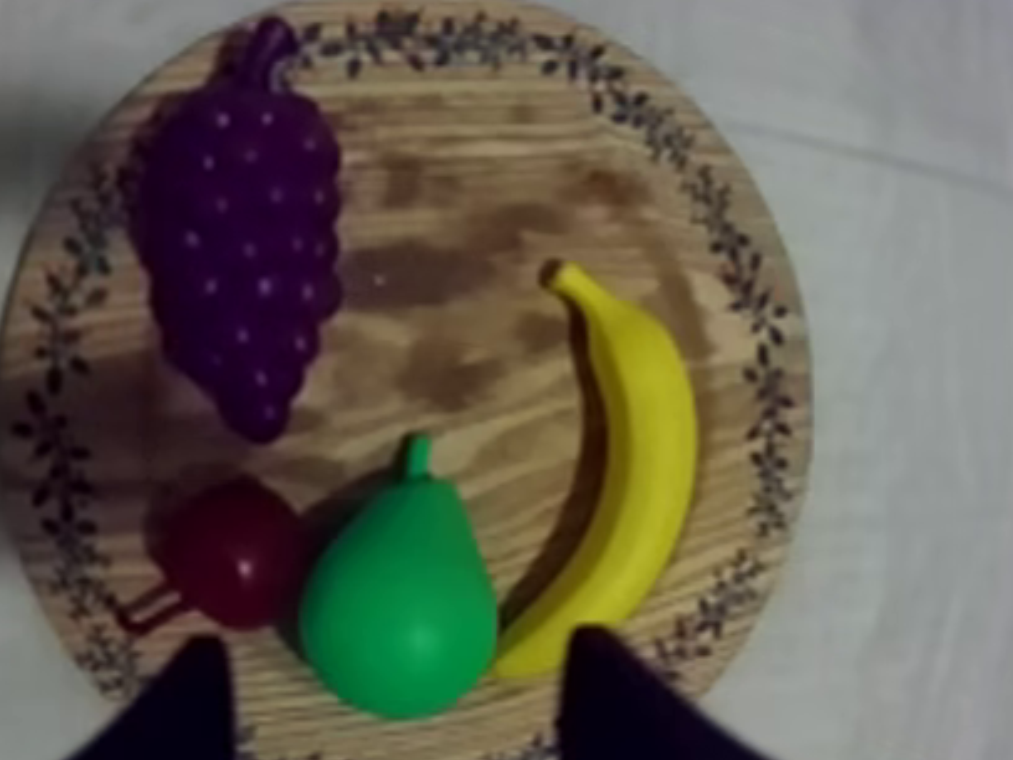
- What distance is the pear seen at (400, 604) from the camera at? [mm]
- about 310 mm
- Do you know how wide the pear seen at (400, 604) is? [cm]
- about 6.7 cm
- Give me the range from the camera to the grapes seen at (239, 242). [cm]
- about 29.6 cm
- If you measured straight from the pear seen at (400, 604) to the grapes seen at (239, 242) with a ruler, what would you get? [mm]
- about 127 mm
